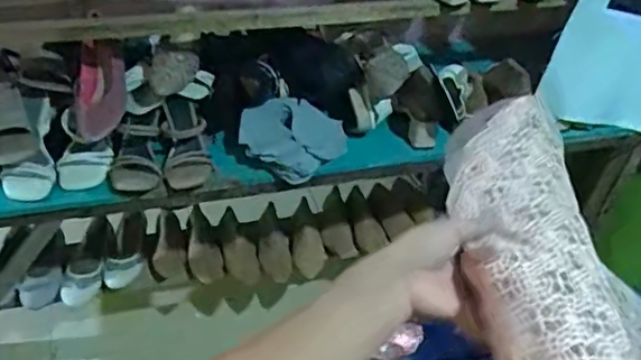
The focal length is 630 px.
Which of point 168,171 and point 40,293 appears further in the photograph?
point 40,293

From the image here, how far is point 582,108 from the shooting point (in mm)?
1309

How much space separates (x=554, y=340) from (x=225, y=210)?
121.7cm

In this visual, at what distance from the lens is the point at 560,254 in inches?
17.39

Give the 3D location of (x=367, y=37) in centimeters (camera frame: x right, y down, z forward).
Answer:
(9.7, -29.6, 133.0)

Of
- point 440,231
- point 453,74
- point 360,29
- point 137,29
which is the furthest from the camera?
point 360,29

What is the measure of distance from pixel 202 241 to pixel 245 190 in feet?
1.33

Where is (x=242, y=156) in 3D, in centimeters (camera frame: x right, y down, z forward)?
(-14.2, -4.2, 114.3)

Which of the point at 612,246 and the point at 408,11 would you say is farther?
the point at 612,246

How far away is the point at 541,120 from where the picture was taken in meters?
0.59

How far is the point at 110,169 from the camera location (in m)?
1.10

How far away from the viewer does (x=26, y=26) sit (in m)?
0.99

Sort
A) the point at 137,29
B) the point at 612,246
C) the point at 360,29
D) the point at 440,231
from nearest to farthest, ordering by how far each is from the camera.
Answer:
the point at 440,231
the point at 137,29
the point at 360,29
the point at 612,246

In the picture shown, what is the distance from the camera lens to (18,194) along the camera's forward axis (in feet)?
3.50

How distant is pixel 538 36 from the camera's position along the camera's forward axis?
59.93 inches

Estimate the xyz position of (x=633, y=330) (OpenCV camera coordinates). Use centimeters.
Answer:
(34.4, 16.5, 68.7)

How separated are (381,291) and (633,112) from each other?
109.4cm

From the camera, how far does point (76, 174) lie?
109.8 cm

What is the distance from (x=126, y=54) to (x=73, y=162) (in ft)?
0.76

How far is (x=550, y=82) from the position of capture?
4.176 feet

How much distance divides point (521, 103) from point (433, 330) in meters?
0.35

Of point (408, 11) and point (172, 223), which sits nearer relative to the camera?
point (408, 11)

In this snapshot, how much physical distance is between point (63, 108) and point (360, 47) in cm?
60.0
